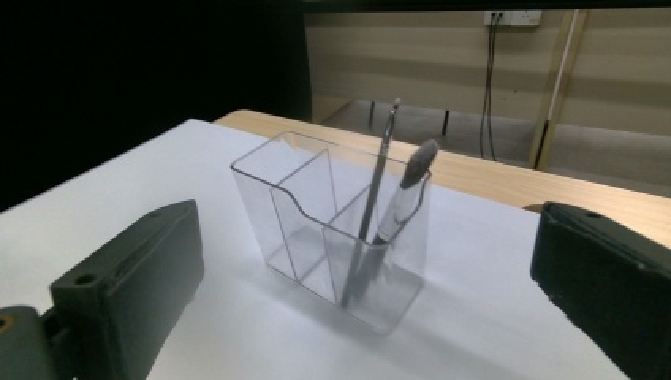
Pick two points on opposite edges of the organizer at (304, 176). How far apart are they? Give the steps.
Real size ≈ 11.2 cm
Opposite edges: (309, 290), (348, 148)
Apparent size = √((348 - 309)² + (290 - 148)²) = 147 px
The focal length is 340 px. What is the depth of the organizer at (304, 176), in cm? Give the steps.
Depth = focal length · real size / apparent size = 340 · 11.2 / 147 = 25.9 cm
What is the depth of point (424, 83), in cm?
144.4
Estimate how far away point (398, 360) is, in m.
0.217
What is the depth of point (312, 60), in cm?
167.4
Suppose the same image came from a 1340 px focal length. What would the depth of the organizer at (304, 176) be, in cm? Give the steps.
Depth = focal length · real size / apparent size = 1340 · 11.2 / 147 = 102.1 cm
